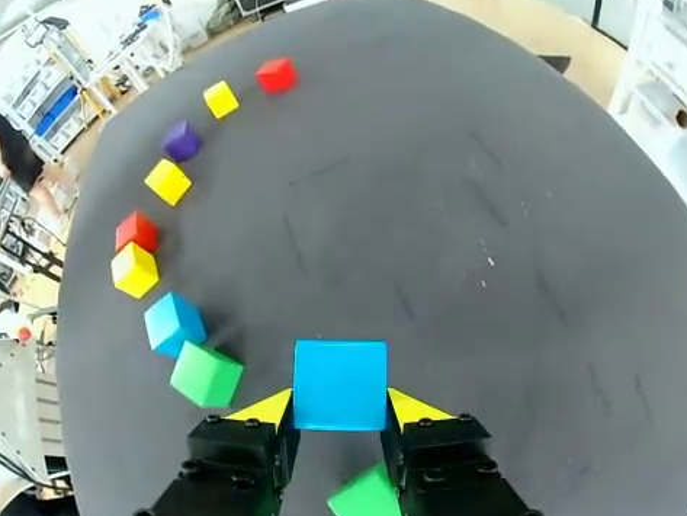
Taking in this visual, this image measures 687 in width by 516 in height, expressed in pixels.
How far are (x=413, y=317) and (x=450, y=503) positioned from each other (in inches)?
5.02

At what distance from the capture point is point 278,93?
308mm

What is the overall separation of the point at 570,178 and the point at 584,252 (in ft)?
0.216

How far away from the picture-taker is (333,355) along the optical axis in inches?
3.79

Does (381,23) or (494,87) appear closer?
(494,87)

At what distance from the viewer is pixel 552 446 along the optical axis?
117mm

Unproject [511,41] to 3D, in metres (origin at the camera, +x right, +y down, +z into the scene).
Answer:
(0.218, -0.295, 0.286)

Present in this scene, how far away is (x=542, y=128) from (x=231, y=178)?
282mm

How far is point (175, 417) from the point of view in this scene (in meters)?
0.173

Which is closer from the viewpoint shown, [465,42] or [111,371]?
[111,371]

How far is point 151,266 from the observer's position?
0.751 feet

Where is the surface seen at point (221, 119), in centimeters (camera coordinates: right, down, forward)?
(-14.2, -16.4, 31.4)

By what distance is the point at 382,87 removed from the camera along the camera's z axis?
0.890ft

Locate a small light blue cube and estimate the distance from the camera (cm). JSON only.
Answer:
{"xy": [340, 385], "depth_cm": 9.2}

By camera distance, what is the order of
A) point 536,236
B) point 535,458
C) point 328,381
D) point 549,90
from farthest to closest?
point 549,90
point 536,236
point 535,458
point 328,381

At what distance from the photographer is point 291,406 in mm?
92

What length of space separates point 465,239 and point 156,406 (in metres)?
0.251

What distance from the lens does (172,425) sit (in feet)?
0.562
